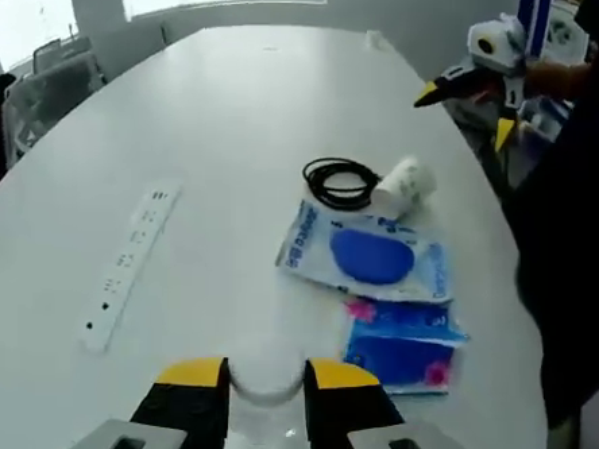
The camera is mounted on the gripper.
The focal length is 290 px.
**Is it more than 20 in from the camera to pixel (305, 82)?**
yep

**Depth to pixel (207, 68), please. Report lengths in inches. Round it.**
approx. 34 in

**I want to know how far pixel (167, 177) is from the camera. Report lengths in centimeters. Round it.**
approx. 47 cm

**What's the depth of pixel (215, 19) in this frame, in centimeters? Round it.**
approx. 189 cm

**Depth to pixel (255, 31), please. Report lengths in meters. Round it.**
approx. 1.28 m

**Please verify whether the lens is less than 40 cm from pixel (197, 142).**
nope

